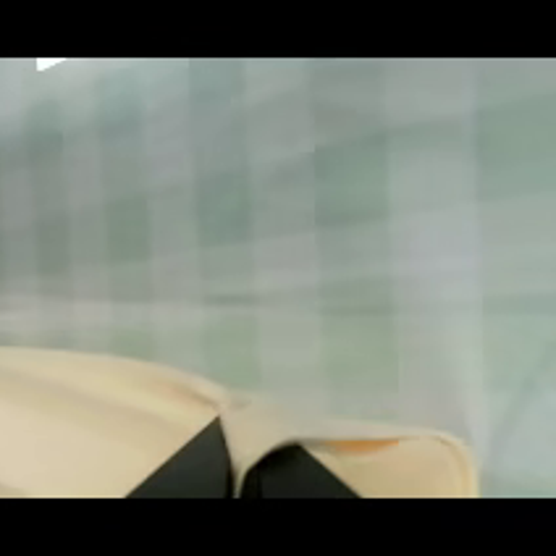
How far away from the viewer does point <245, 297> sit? 33.9 cm
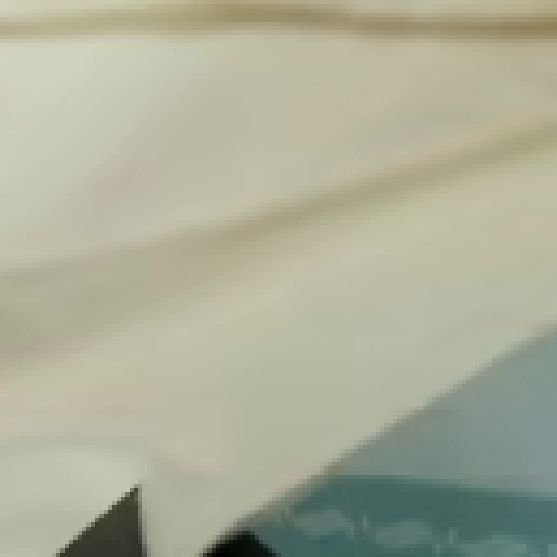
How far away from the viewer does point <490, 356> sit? 33.5 cm
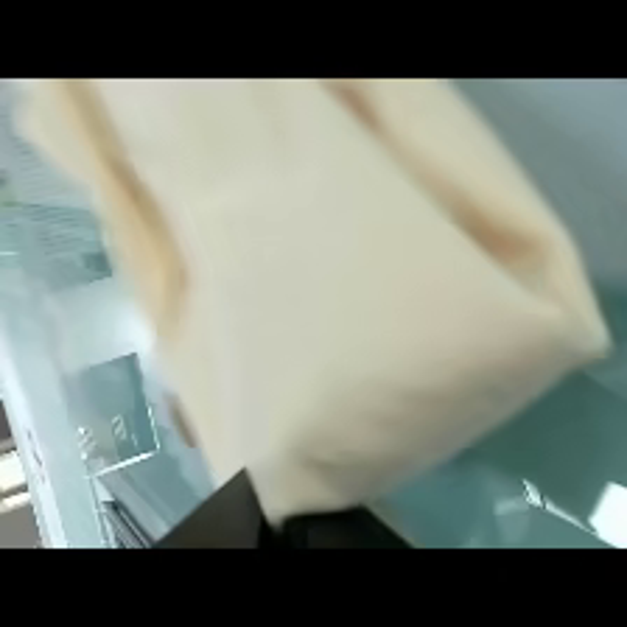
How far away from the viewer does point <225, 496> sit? 15.7 cm
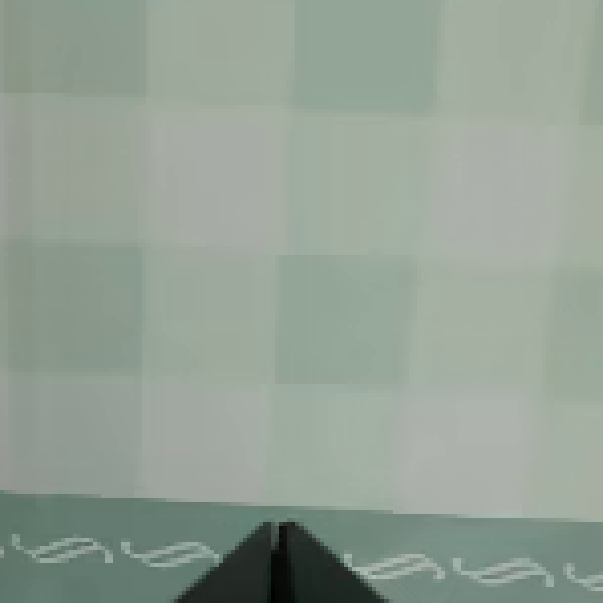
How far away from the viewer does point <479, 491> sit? 29.7 cm
